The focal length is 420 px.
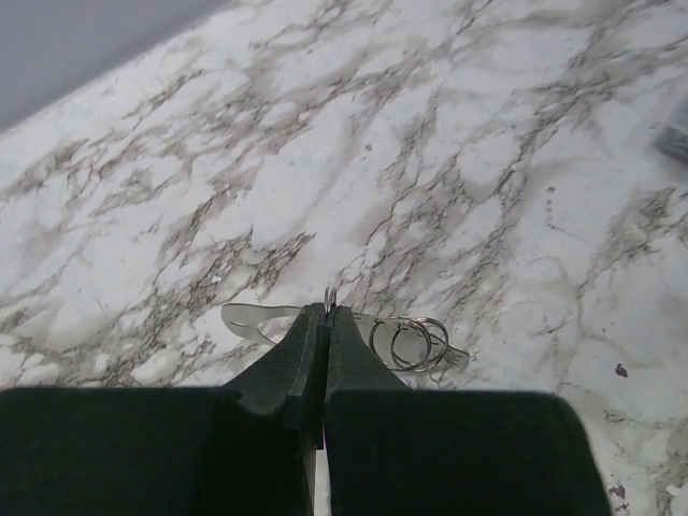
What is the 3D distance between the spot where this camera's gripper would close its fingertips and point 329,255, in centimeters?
21.2

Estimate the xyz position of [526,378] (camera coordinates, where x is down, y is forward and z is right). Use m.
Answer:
(0.084, 0.303, 0.129)

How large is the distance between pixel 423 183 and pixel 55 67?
0.42 meters

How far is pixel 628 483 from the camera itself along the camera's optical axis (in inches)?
10.68

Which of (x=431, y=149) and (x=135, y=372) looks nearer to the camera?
(x=135, y=372)

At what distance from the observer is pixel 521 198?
36.3 centimetres

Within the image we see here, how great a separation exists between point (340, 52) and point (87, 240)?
322 mm

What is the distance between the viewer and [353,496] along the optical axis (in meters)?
0.03

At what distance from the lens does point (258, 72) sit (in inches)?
18.04

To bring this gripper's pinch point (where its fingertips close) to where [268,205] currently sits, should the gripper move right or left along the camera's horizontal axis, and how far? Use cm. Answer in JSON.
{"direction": "left", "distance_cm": 6.6}

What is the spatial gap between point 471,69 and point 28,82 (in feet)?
1.55

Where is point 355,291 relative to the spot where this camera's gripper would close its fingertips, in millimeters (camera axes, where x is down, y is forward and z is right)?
(4, 194, 13)

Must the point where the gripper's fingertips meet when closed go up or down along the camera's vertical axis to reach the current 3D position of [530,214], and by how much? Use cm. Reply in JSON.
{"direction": "up", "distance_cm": 6.0}

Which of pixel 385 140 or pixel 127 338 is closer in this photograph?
pixel 127 338

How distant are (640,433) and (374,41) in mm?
435

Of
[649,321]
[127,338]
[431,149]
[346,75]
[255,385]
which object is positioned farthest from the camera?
[346,75]

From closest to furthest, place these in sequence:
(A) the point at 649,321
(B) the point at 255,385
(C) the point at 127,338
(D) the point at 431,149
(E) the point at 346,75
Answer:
(B) the point at 255,385 → (A) the point at 649,321 → (C) the point at 127,338 → (D) the point at 431,149 → (E) the point at 346,75

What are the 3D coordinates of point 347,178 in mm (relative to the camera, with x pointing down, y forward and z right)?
(-78, 389, 0)

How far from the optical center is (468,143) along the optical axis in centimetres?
39.2

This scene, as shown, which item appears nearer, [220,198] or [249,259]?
[249,259]

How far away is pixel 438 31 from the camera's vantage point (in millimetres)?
456

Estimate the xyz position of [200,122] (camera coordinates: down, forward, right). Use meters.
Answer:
(-0.147, 0.437, -0.153)

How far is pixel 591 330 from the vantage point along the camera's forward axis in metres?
0.31

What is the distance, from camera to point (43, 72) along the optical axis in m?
0.45

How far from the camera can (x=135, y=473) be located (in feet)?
0.10

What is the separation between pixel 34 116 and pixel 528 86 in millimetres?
532

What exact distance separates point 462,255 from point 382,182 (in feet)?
0.33
